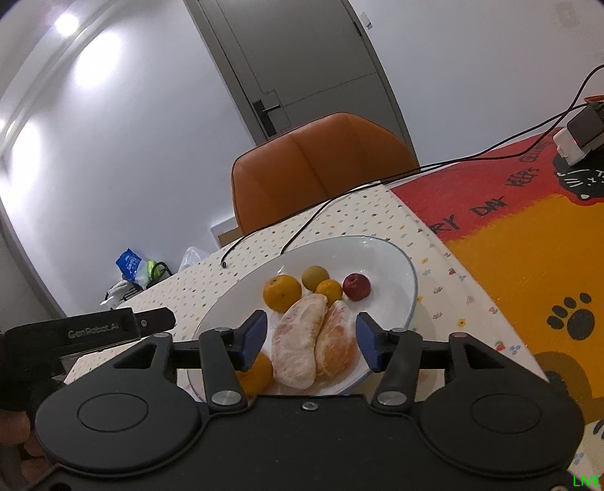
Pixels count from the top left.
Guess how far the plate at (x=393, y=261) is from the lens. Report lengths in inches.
9.1 inches
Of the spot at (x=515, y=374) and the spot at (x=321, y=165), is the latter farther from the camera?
yes
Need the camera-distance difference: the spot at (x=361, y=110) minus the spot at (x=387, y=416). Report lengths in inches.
58.6 inches
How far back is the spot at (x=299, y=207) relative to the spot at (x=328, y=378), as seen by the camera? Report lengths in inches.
19.4 inches
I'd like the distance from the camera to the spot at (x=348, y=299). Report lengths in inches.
10.0 inches
